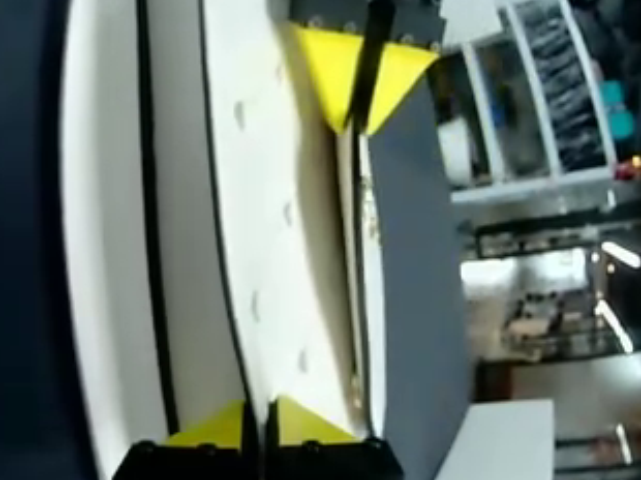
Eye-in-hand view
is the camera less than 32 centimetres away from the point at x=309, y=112 yes
